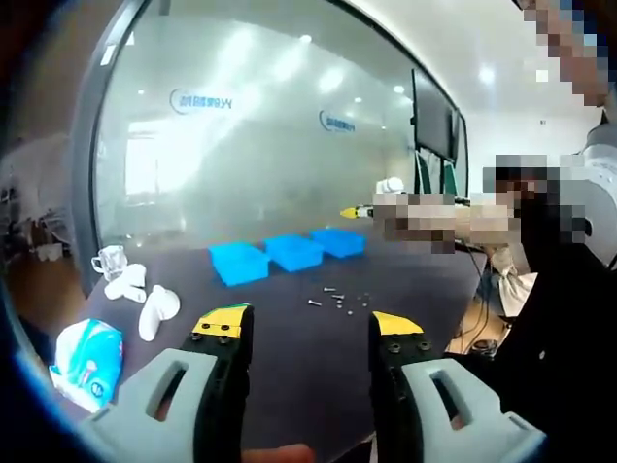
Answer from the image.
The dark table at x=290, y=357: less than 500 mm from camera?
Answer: yes
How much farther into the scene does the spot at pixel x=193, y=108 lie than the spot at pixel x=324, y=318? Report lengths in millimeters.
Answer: about 201 mm
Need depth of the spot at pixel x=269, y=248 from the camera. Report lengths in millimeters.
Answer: about 583 mm
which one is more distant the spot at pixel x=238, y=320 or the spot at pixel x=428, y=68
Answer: the spot at pixel x=428, y=68
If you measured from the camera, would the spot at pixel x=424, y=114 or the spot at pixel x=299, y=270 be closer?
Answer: the spot at pixel x=299, y=270
